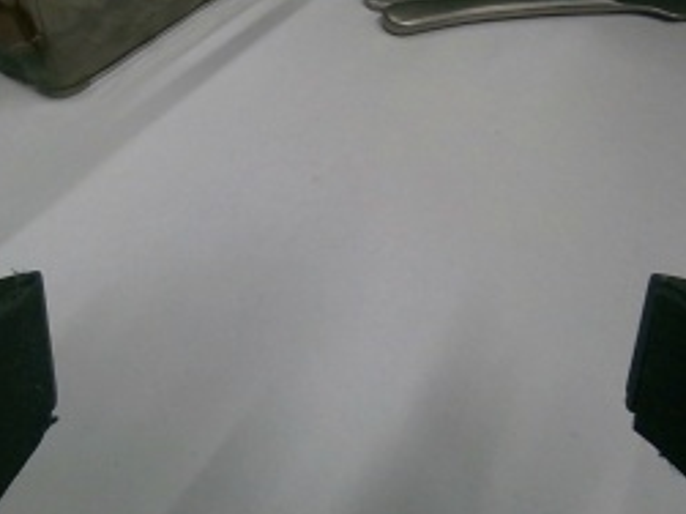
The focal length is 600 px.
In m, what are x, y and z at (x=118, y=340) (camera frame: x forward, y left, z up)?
(0.146, 0.057, -0.021)

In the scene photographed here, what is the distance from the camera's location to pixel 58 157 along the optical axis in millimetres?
182

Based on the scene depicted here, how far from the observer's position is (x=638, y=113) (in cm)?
23.9

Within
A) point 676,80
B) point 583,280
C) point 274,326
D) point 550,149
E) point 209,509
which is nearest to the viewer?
point 209,509

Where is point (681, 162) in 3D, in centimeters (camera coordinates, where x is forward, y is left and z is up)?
(22.3, -12.0, 3.4)

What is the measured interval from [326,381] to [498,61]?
164 millimetres

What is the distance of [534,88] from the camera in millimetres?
240

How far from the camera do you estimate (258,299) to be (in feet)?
0.527

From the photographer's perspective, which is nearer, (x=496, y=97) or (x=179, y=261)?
(x=179, y=261)

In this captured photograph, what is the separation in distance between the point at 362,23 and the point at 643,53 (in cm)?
12.2

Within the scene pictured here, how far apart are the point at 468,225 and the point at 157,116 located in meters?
0.111

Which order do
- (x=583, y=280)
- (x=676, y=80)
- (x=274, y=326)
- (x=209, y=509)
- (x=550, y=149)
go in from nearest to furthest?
(x=209, y=509), (x=274, y=326), (x=583, y=280), (x=550, y=149), (x=676, y=80)

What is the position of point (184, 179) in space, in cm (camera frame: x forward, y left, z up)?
(18.4, 5.0, 2.5)

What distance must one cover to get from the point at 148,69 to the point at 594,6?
0.202m

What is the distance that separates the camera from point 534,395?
0.156m

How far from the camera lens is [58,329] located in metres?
0.146

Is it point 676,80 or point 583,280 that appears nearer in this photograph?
point 583,280

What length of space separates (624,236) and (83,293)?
16.4cm

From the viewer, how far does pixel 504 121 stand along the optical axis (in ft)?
0.737

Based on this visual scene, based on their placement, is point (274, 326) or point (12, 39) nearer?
point (274, 326)

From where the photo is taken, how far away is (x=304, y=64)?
0.230m

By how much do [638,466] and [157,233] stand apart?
138mm

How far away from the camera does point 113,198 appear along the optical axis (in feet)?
0.575
